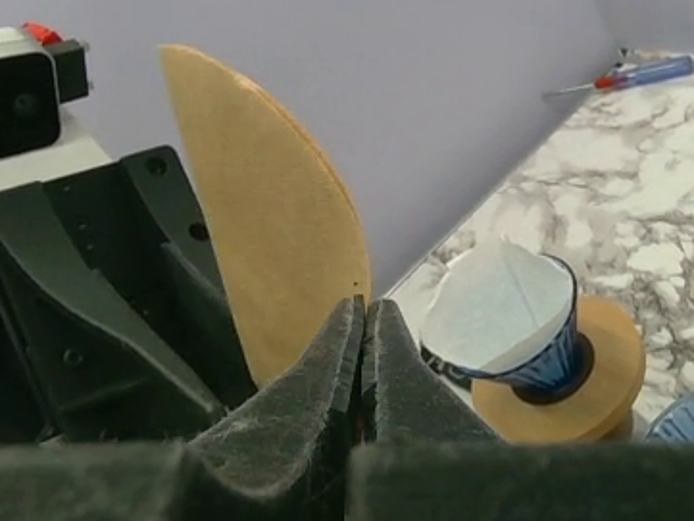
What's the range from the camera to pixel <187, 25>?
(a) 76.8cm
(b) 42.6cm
(a)

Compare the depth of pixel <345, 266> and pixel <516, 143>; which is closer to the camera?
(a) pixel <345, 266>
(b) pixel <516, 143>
(a)

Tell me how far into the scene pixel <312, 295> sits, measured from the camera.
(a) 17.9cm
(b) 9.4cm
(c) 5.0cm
(a)

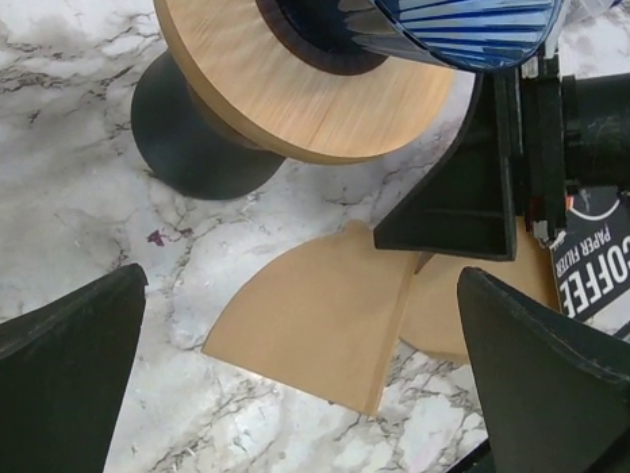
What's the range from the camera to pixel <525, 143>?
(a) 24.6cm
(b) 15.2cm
(a)

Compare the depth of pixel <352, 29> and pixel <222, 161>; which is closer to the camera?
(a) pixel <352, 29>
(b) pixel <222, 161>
(a)

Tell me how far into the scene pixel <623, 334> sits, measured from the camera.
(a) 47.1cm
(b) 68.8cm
(a)

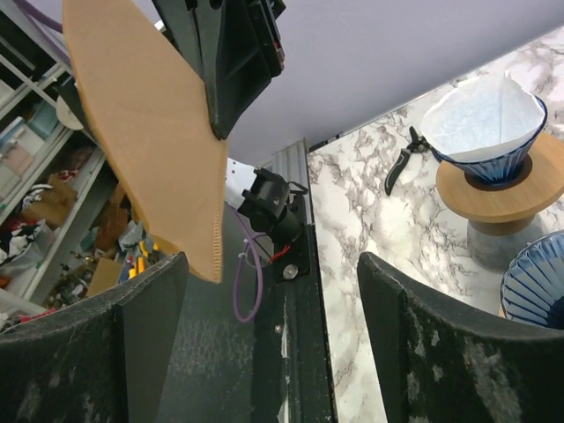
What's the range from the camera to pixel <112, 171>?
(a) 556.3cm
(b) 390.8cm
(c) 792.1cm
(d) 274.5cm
(d)

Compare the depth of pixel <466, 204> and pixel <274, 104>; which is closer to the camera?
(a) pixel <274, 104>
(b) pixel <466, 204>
(b)

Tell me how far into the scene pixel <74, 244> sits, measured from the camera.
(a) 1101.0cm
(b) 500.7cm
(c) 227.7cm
(c)

